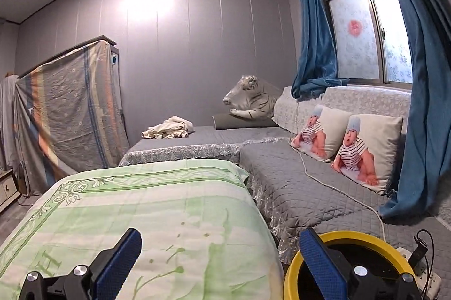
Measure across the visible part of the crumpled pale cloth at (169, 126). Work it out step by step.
Actual size ≈ 46.5 cm
Opposite edges: (147, 128), (193, 125)
Size in the image = √((193 − 147)² + (128 − 125)²) = 46 px
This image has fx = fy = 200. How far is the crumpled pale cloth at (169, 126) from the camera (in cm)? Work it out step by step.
Depth = focal length × actual size ÷ size in the image = 200 × 46.5 ÷ 46 = 202.2 cm
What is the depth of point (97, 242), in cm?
33.3
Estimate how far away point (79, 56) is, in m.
1.368
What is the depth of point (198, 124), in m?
2.334
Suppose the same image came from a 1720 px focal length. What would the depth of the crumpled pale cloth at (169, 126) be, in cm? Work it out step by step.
Depth = focal length × actual size ÷ size in the image = 1720 × 46.5 ÷ 46 = 1738.7 cm
